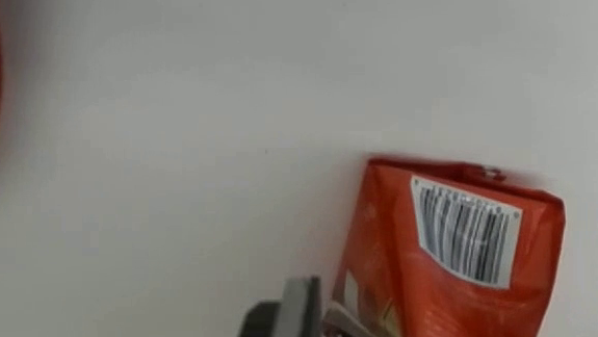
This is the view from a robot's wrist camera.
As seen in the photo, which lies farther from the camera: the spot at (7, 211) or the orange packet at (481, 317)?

It would be the spot at (7, 211).

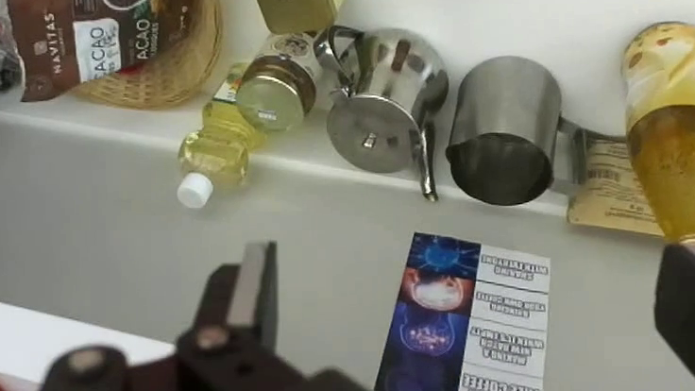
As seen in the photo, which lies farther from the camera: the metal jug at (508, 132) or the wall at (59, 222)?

It would be the wall.

